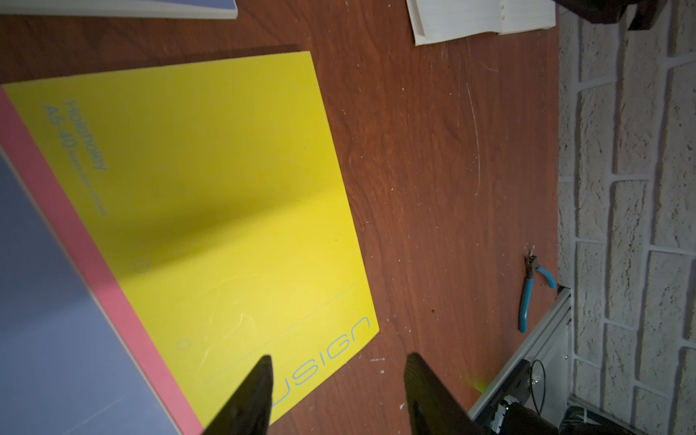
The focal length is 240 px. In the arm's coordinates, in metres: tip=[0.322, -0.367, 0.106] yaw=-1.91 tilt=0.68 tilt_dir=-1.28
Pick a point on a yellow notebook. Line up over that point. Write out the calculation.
Yellow notebook: at (177, 166)
Where the gripper would land: (276, 291)
Gap right in the picture ≈ -0.052 m
Gap up in the picture ≈ 0.074 m
Picture right, in the arm's axes = (cos(yaw), sin(yaw)) = (cos(-1.91), sin(-1.91)) = (-0.333, -0.943)
Picture up, in the arm's axes = (-sin(yaw), cos(yaw)) = (0.943, -0.333)
Move = gap right × picture right + gap up × picture up = -0.052 × (-0.333, -0.943) + 0.074 × (0.943, -0.333) = (0.087, 0.024) m
New position = tip + move = (0.322, -0.367) + (0.087, 0.024) = (0.409, -0.343) m
Distance to move = √(0.087² + 0.024²) = 0.090 m
Lined up to begin with (within 0.02 m)? 0.090 ≥ 0.02, so no
